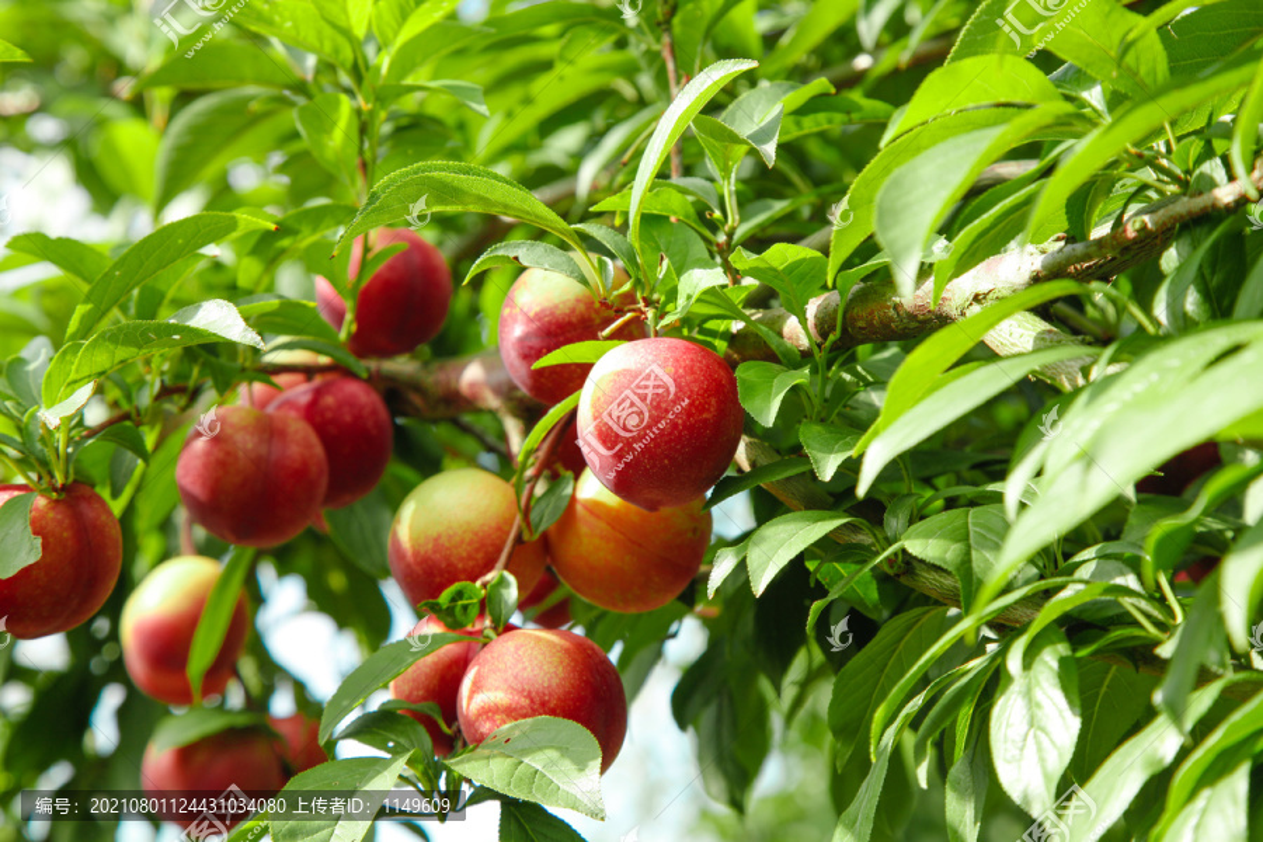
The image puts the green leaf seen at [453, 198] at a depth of 45.2 cm.
